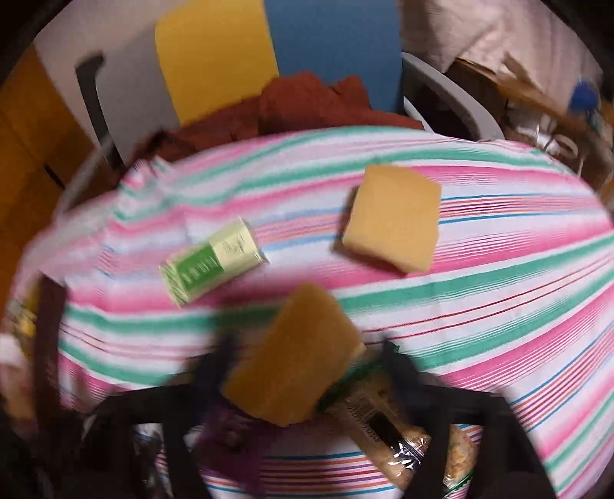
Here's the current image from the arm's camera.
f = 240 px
- How far from the camera would you say the green box located at column 211, row 265 is?
A) 5.8 inches
B) 12.1 inches
- A
- depth check: the surface at column 446, row 195 beyond the surface at column 469, row 258?
A) No
B) Yes
- B
- Need depth of the surface at column 419, row 232 from the camera.
A) 5.2 inches
B) 3.0 inches
- A
- What distance is there between the surface at column 419, row 232 and the green box located at column 211, row 265?
A) 3.7 inches
B) 7.4 inches
C) 10.3 inches
D) 5.3 inches
- D
- Distance from the surface at column 119, row 360 to the surface at column 491, row 176?
A) 27.6 inches
B) 46.7 inches
C) 16.3 inches
- C
